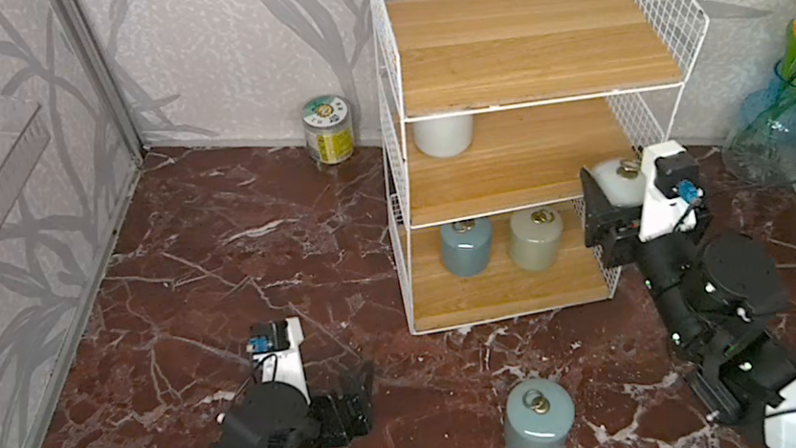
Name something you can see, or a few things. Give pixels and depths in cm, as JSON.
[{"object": "small blue-grey canister", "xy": [467, 242], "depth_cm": 99.9}, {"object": "blue glass vase", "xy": [770, 144], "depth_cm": 113.5}]
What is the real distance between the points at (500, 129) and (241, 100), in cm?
52.6
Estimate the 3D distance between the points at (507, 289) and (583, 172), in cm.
34.5
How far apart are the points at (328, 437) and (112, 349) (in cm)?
43.5
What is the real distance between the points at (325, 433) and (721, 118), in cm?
89.4
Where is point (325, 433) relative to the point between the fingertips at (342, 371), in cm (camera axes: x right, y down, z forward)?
-0.4, 4.1, -9.3
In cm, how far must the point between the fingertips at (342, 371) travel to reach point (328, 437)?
10.3
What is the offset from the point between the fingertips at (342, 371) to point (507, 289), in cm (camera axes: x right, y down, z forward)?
21.2, -6.9, 22.3
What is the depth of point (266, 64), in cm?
114.8
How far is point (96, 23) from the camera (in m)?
1.07
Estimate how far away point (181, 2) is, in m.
1.06
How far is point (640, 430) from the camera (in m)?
0.91
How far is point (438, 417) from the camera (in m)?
0.92
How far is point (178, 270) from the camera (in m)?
1.08
